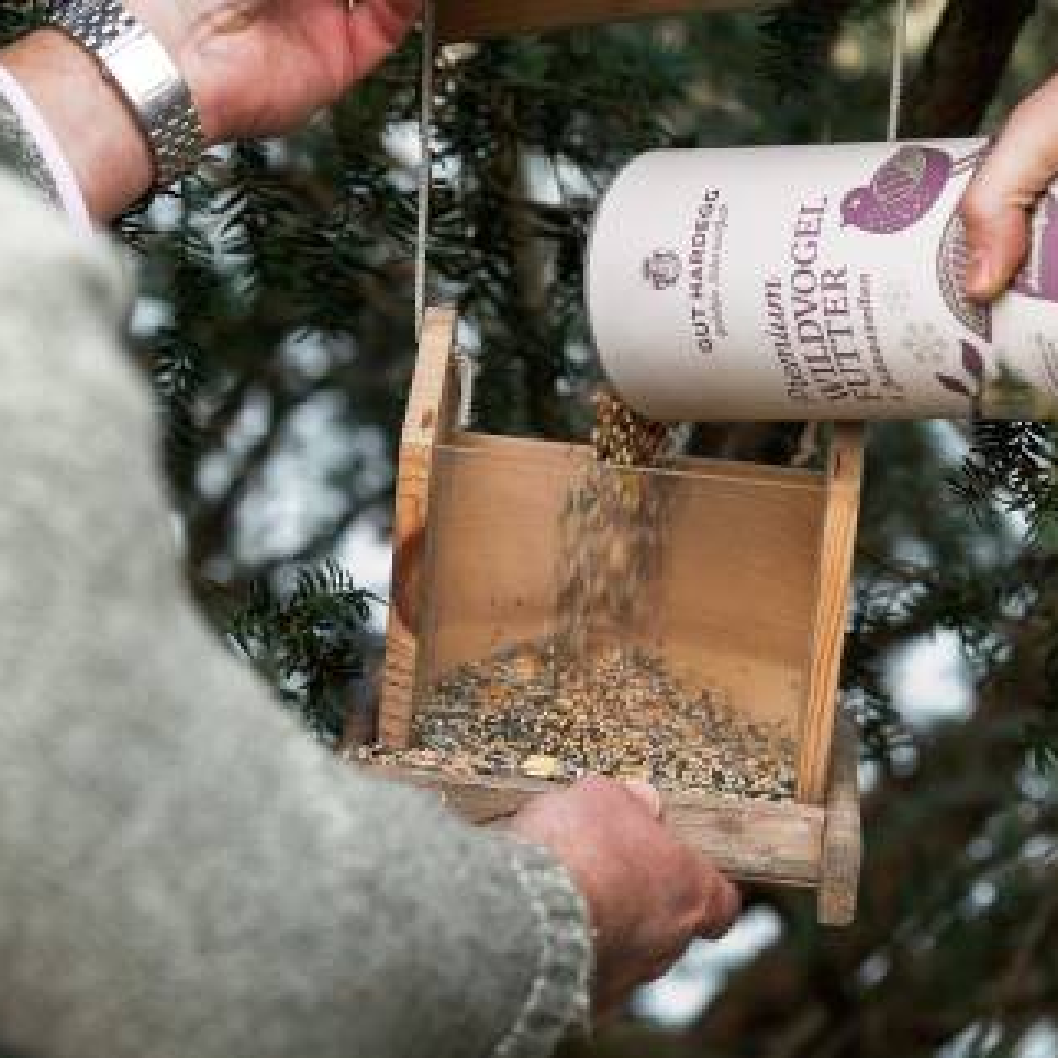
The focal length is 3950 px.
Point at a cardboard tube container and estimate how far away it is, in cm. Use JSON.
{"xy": [898, 301], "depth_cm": 141.2}
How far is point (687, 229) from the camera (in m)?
1.461
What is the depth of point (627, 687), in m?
1.587
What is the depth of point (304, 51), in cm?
155.7
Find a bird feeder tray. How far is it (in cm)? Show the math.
Position in the image: (693, 621)
Edges: (403, 469), (852, 746)
Apparent size = sqrt((852 - 403)**2 + (746 - 469)**2) = 528 px
Actual size ~ 21.0 cm
Distance = focal length * actual size / apparent size = 3950 * 21.0 / 528 = 157.1 cm
